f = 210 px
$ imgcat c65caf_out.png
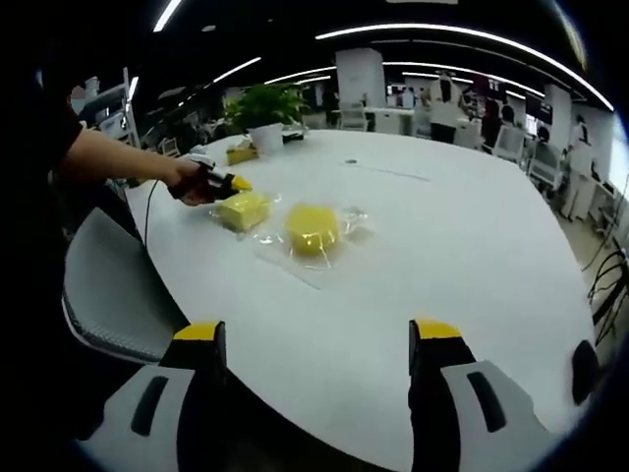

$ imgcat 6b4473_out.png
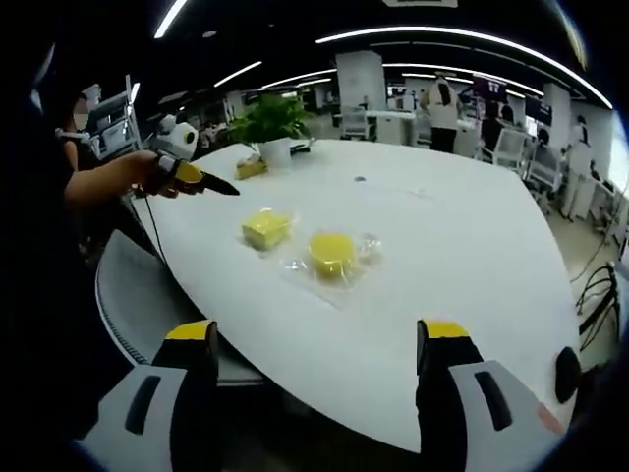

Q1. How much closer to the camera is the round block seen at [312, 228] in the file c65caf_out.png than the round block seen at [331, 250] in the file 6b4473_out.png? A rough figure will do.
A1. 2 in.

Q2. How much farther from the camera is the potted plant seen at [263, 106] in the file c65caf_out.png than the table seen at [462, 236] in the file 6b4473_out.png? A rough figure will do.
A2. 14 in.

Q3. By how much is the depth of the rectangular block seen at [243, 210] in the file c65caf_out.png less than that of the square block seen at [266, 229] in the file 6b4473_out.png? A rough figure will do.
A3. 2 in.

